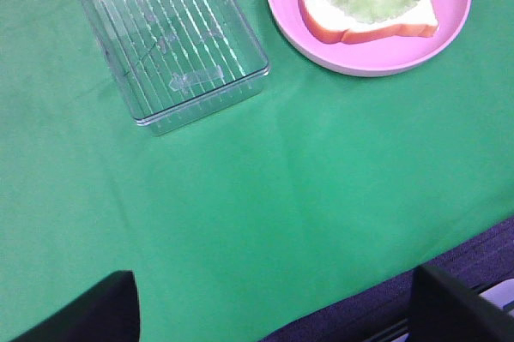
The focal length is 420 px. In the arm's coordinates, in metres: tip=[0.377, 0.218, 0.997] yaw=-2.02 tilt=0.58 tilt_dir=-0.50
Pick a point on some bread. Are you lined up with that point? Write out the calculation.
Bread: at (329, 23)
Going straight down, the gripper lands at: (255, 286)
Error right in the picture: about 0.068 m
Error up in the picture: about 0.259 m
Picture right, in the arm's axes = (cos(yaw), sin(yaw)) = (cos(-2.02), sin(-2.02)) = (-0.434, -0.901)
Picture up, in the arm's axes = (-sin(yaw), cos(yaw)) = (0.901, -0.434)
Move = error right * picture right + error up * picture up = 0.068 * (-0.434, -0.901) + 0.259 * (0.901, -0.434) = (0.204, -0.174) m
Goal = tip + move = (0.377, 0.218) + (0.204, -0.174) = (0.581, 0.044) m
Distance to move = sqrt(0.204^2 + (-0.174)^2) = 0.268 m
Lined up (within 0.02 m)? 0.268 >= 0.02, so no
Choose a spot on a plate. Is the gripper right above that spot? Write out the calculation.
Plate: at (393, 55)
Going straight down, the gripper lands at: (255, 286)
Error right in the picture: about 0.138 m
Error up in the picture: about 0.235 m
Picture right, in the arm's axes = (cos(yaw), sin(yaw)) = (cos(-2.02), sin(-2.02)) = (-0.434, -0.901)
Picture up, in the arm's axes = (-sin(yaw), cos(yaw)) = (0.901, -0.434)
Move = error right * picture right + error up * picture up = 0.138 * (-0.434, -0.901) + 0.235 * (0.901, -0.434) = (0.152, -0.226) m
Goal = tip + move = (0.377, 0.218) + (0.152, -0.226) = (0.529, -0.008) m
Distance to move = sqrt(0.152^2 + (-0.226)^2) = 0.272 m
Lined up (within 0.02 m)? 0.272 >= 0.02, so no
